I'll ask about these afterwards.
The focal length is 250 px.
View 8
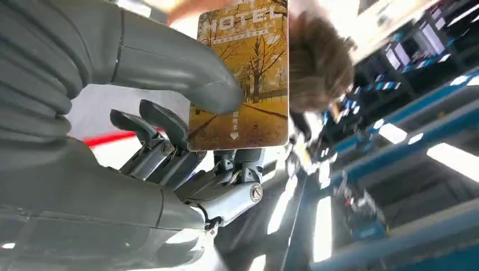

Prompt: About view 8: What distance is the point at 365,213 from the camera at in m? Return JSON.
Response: {"estimate_m": 2.1}

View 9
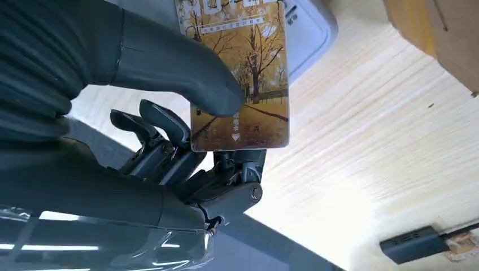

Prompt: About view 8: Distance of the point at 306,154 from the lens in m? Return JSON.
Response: {"estimate_m": 2.1}

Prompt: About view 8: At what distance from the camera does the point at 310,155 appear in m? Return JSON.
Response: {"estimate_m": 2.1}

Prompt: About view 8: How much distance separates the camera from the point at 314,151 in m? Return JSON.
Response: {"estimate_m": 2.2}

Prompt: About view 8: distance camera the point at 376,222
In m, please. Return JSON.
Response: {"estimate_m": 2.1}

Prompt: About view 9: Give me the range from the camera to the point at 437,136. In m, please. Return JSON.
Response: {"estimate_m": 0.2}

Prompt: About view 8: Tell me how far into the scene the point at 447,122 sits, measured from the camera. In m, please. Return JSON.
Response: {"estimate_m": 3.0}

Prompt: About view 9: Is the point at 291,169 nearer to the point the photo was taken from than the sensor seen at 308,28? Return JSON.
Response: {"estimate": false}

